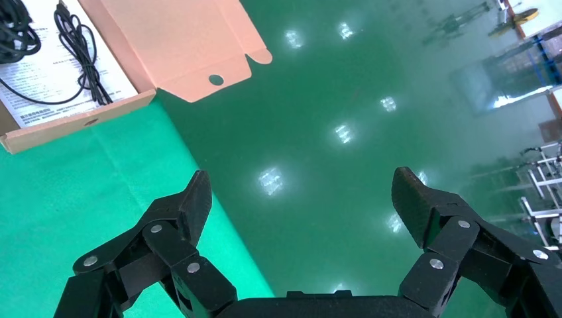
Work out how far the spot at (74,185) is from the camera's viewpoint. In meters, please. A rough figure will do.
0.36
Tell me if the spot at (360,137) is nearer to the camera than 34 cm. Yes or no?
No
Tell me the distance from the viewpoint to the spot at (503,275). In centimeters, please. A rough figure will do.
9
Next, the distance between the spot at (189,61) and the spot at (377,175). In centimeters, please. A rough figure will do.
46
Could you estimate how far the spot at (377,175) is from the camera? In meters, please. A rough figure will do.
0.66
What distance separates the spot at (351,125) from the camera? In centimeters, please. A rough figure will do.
64
